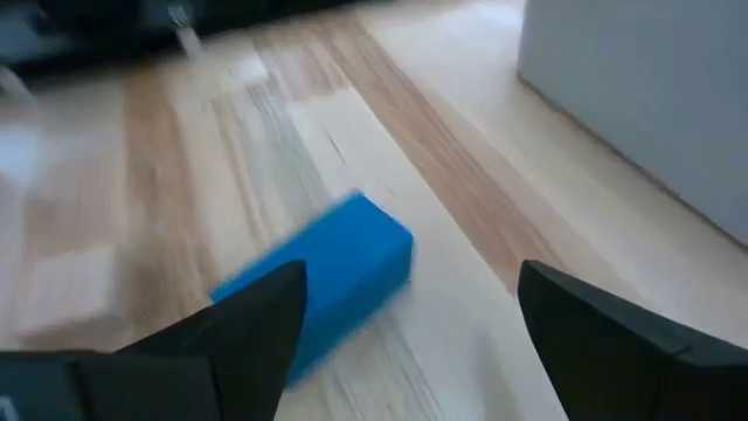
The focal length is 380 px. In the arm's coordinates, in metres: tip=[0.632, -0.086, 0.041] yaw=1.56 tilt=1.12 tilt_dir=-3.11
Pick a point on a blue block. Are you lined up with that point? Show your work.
Blue block: pixel (339, 275)
Spot straight below the gripper: (415, 331)
Offset right in the picture ≈ -0.022 m
Offset up in the picture ≈ 0.002 m
Picture right, in the arm's axes = (cos(yaw), sin(yaw)) = (cos(1.56), sin(1.56)) = (0.011, 1.000)
Picture up, in the arm's axes = (-sin(yaw), cos(yaw)) = (-1.000, 0.011)
Move = offset right × picture right + offset up × picture up = -0.022 × (0.011, 1.000) + 0.002 × (-1.000, 0.011) = (-0.002, -0.022) m
New position = tip + move = (0.632, -0.086) + (-0.002, -0.022) = (0.630, -0.108) m
Distance to move = √((-0.002)² + (-0.022)²) = 0.022 m
Lined up (within 0.02 m)? 0.022 ≥ 0.02, so no
